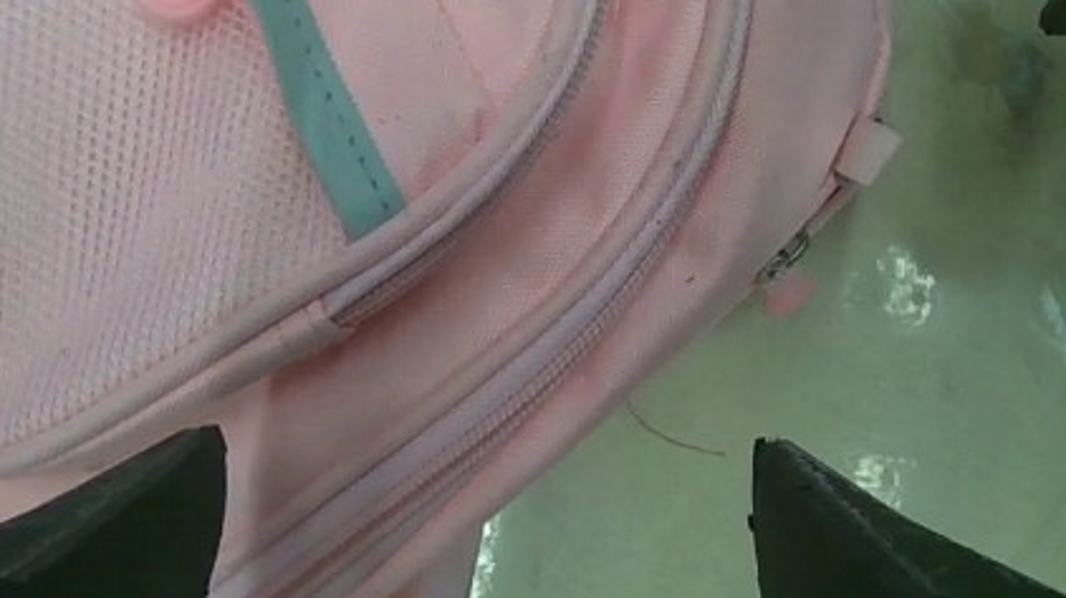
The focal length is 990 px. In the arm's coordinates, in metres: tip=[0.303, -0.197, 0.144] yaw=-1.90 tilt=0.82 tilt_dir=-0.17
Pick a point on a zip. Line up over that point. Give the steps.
Zip: pixel (425, 473)
Where the gripper would land: (503, 443)
Gap right in the picture: about -0.012 m
Gap up in the picture: about -0.004 m
Picture right, in the arm's axes = (cos(yaw), sin(yaw)) = (cos(-1.90), sin(-1.90)) = (-0.323, -0.946)
Picture up, in the arm's axes = (-sin(yaw), cos(yaw)) = (0.946, -0.323)
Move = gap right * picture right + gap up * picture up = -0.012 * (-0.323, -0.946) + (-0.004) * (0.946, -0.323) = (0.000, 0.013) m
Target = tip + move = (0.303, -0.197) + (0.000, 0.013) = (0.303, -0.184) m
Length of the move = sqrt(0.000^2 + 0.013^2) = 0.013 m
Lined up already (within 0.02 m)? 0.013 < 0.02, so yes
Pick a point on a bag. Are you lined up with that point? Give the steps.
Bag: pixel (324, 74)
Where the gripper would land: (503, 443)
Gap right in the picture: about -0.024 m
Gap up in the picture: about 0.057 m
Picture right, in the arm's axes = (cos(yaw), sin(yaw)) = (cos(-1.90), sin(-1.90)) = (-0.323, -0.946)
Picture up, in the arm's axes = (-sin(yaw), cos(yaw)) = (0.946, -0.323)
Move = gap right * picture right + gap up * picture up = -0.024 * (-0.323, -0.946) + 0.057 * (0.946, -0.323) = (0.062, 0.004) m
Target = tip + move = (0.303, -0.197) + (0.062, 0.004) = (0.365, -0.193) m
Length of the move = sqrt(0.062^2 + 0.004^2) = 0.062 m
Lined up (within 0.02 m)? 0.062 >= 0.02, so no
